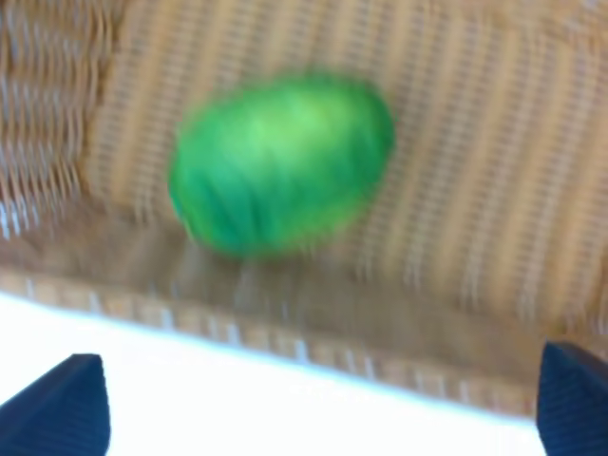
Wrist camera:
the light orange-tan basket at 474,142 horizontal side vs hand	right
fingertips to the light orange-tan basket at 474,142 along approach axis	15cm
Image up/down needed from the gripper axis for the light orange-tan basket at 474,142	up
